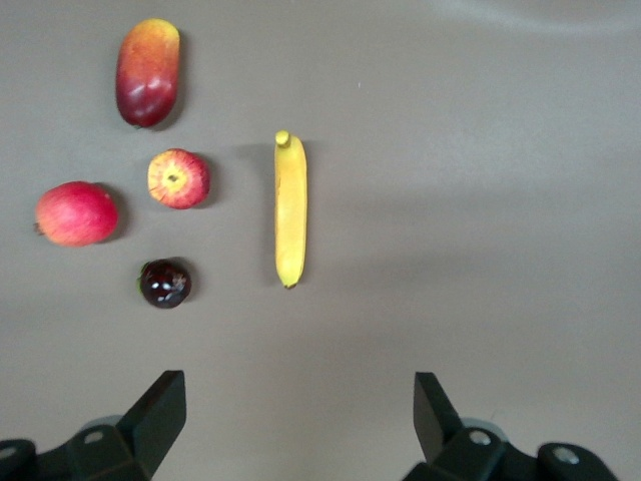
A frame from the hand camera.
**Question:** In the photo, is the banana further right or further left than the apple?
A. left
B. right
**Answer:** B

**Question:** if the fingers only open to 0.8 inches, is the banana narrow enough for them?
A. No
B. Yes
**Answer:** A

